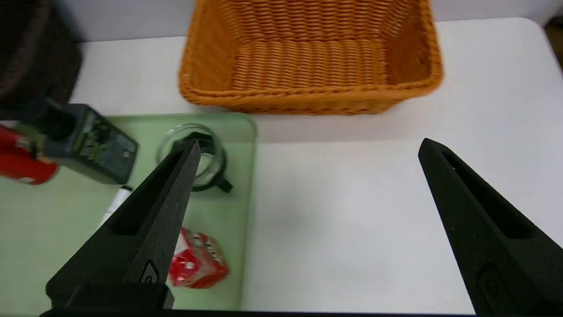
* **more remote of pixel (495, 115) and pixel (383, 302):** pixel (495, 115)
* **nearer to lens (pixel (129, 276) / pixel (4, 82)):** pixel (129, 276)
* **larger camera distance pixel (154, 66) or pixel (545, 300):** pixel (154, 66)
